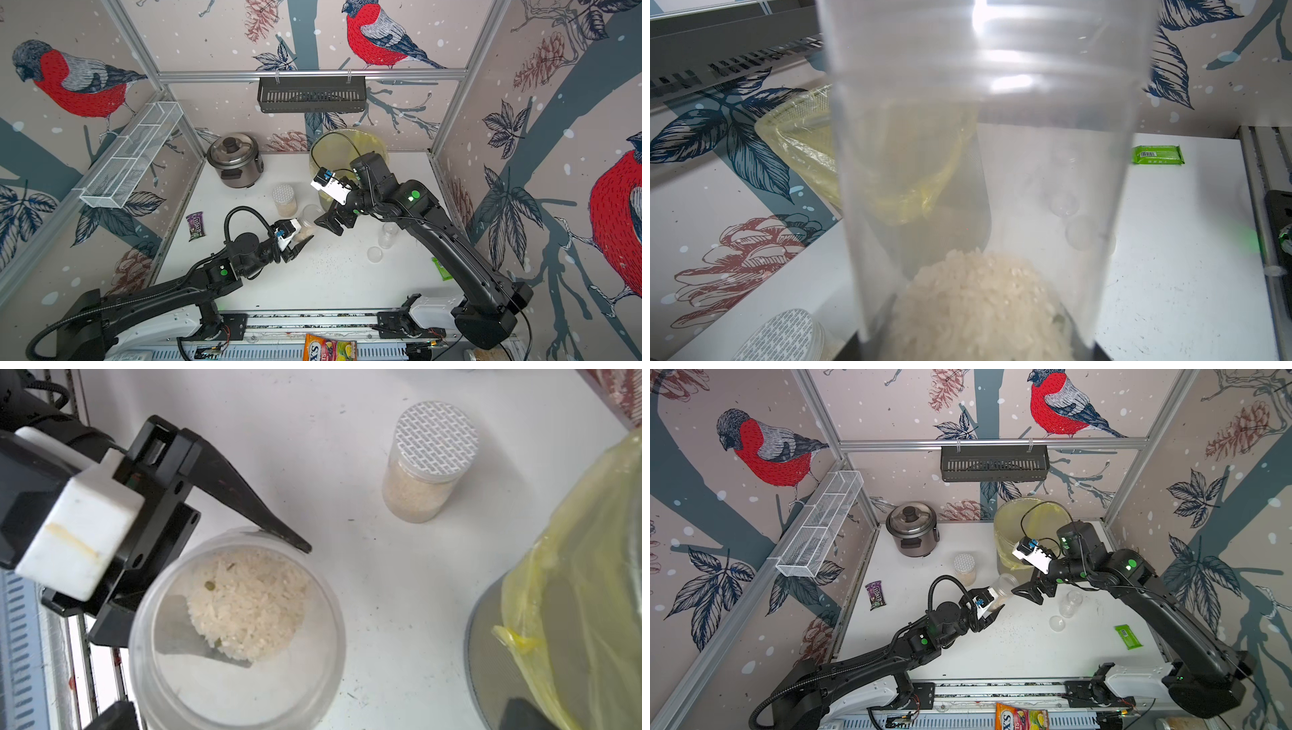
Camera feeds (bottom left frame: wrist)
Please say if the moldy rice seen at (247, 605) is on the left or right of the tool. Answer: Left, no doubt.
Is the gripper going to be short of the moldy rice seen at (247, 605) even after moving 10cm in the direction it points? Return a boolean. Answer: False
